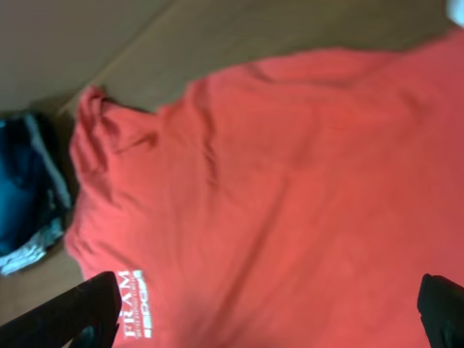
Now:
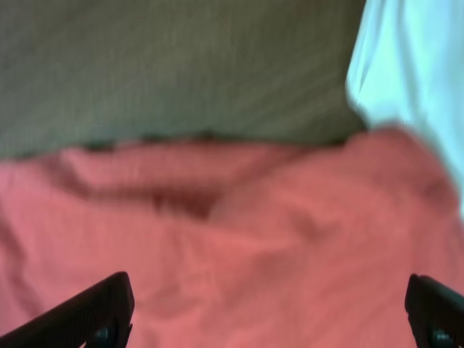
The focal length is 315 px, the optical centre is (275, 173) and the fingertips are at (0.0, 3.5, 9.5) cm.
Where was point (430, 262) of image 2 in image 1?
out of view
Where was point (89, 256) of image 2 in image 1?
[255, 130]
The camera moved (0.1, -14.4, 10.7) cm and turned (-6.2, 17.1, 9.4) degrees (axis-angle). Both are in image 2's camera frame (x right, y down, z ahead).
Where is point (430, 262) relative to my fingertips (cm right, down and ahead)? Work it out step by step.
Match in image 1: out of view, so can't triangulate
Depth ≈ 18.2 cm
Right of the camera = (x - centre x) × depth / focal length = (430 - 275) × 18.2 / 315 = 9.0 cm
Down from the camera = (y - centre y) × depth / focal length = (262 - 173) × 18.2 / 315 = 5.1 cm
Offset = (right, down, depth) - fingertips = (9.0, 5.1, 18.2) - (0.0, 3.5, 9.5) = (9.0, 1.6, 8.7) cm
Between the fingers? no
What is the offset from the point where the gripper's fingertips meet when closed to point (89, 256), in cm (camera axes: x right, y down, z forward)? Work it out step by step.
Match in image 1: (255, 130)
Lens distortion: small
Corrected for the turn = (255, 130) rotated by (6.2, -17.1, -9.4) degrees = (144, 103)
Disparity in y = 103 - 256 = -153 px
Pixels from centre = 103 - 173 = -70 px
Depth = (focal length × move down - pixels from centre × move ahead) / disparity = (315 × (-14.4) - (-70) × 10.7) / (-153) = (-4536 - (-749)) / (-153) = -3787 / (-153) = 24.8 cm
Right of the camera ≈ -14.8 cm
Down from the camera ≈ 6.6 cm
Offset = (right, down, depth) - fingertips = (-14.8, 6.6, 24.8) - (0.0, 3.5, 9.5) = (-14.8, 3.1, 15.3) cm
Between the fingers? no
